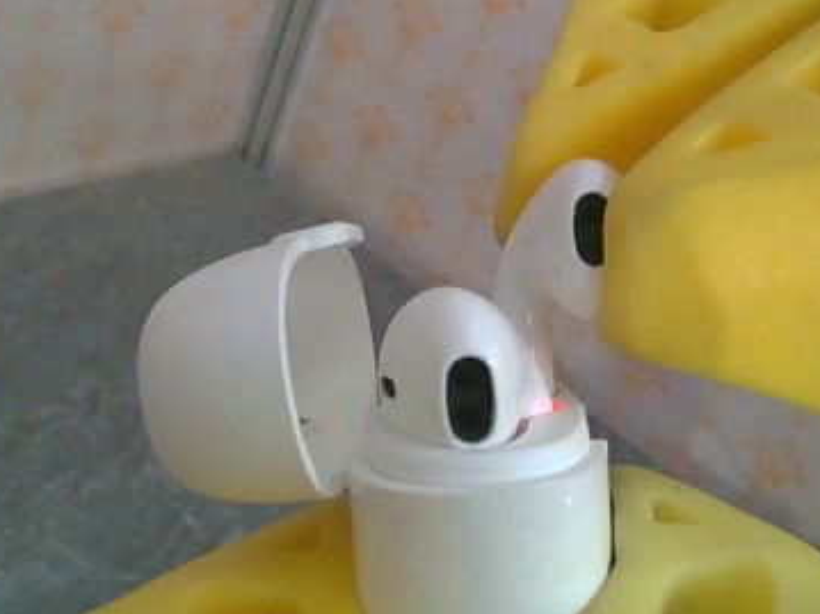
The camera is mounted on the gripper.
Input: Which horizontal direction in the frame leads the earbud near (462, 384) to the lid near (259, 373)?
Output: Left
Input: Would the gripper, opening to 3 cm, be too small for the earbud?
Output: No
